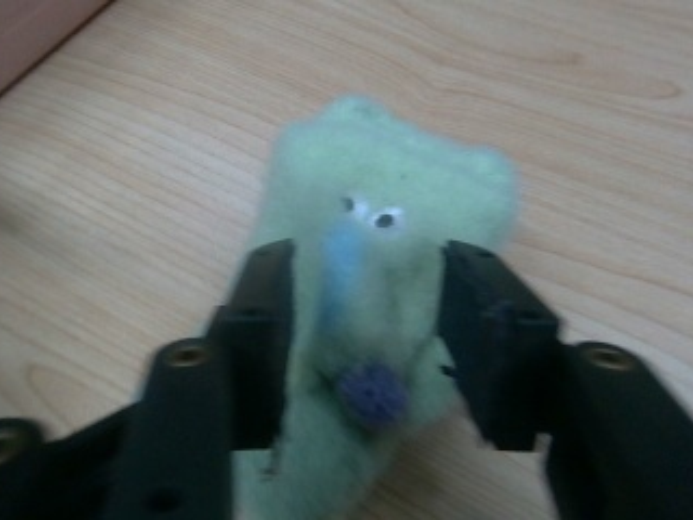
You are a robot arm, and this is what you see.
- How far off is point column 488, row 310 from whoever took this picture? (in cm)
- 7.6 centimeters
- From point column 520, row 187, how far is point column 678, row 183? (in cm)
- 5.9 centimeters
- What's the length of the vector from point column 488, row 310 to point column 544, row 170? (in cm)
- 13.0 centimeters
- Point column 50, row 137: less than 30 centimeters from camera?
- Yep
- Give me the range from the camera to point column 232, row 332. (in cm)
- 7.1 centimeters
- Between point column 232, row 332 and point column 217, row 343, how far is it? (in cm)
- 0.3 centimeters
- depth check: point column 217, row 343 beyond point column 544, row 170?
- Nope
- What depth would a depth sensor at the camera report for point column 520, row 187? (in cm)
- 18.2 centimeters
